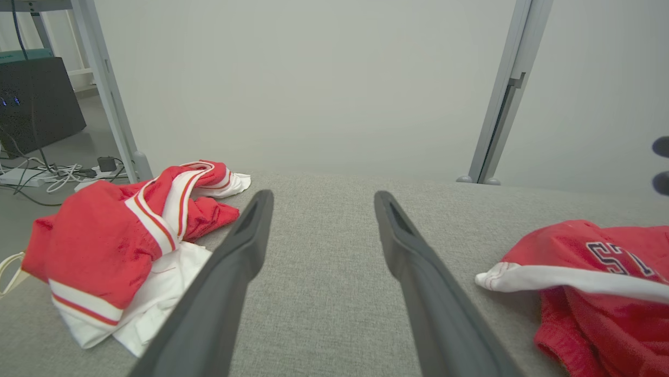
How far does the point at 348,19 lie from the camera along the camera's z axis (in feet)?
1.847

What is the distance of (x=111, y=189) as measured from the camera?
25.9cm

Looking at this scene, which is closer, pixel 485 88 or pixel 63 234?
pixel 63 234

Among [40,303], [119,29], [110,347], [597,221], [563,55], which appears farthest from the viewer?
[119,29]

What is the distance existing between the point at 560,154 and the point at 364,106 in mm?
497

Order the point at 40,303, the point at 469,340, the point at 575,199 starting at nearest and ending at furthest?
1. the point at 469,340
2. the point at 40,303
3. the point at 575,199

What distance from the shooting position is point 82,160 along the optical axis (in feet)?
4.177

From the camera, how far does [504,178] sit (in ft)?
2.284

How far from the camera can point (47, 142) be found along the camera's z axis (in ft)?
4.523

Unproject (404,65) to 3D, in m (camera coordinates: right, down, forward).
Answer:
(0.160, -0.278, 0.594)

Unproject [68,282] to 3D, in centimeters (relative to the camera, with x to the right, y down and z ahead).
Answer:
(-18.9, 6.7, 17.9)

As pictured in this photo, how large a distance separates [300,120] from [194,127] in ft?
1.031

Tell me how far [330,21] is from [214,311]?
64.4 cm

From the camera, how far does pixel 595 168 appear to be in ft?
2.112

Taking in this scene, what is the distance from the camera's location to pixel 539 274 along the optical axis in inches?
7.06

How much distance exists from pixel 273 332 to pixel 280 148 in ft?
1.941

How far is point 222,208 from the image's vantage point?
304 mm

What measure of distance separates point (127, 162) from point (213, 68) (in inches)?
22.06

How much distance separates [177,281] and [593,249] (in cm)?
33.0

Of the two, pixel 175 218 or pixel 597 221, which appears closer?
pixel 175 218

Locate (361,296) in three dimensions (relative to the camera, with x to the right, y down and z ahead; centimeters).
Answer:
(2.2, 9.1, 22.4)

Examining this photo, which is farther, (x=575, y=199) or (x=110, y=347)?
(x=575, y=199)

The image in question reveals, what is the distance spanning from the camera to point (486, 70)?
1.892 feet
